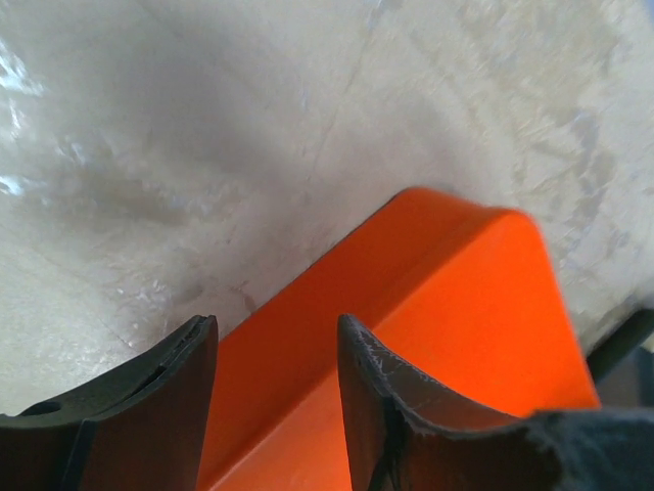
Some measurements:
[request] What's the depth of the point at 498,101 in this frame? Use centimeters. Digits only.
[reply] 24.4
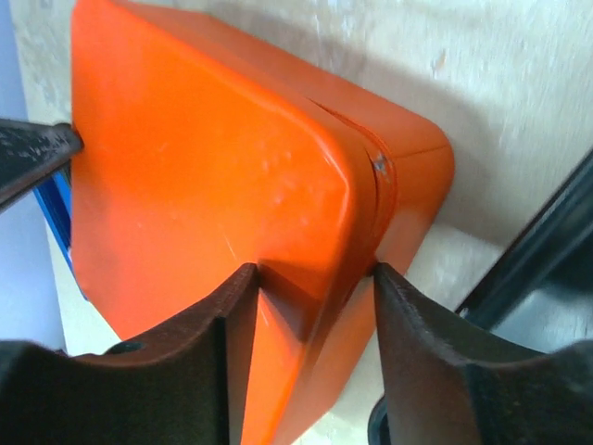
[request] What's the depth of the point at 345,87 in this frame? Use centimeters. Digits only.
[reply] 16.6
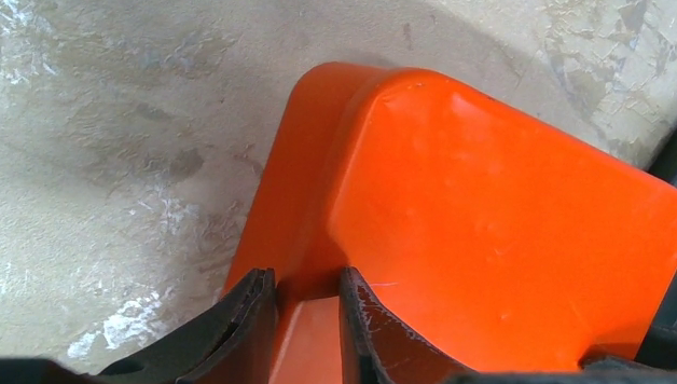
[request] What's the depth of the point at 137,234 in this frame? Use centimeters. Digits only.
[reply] 17.2
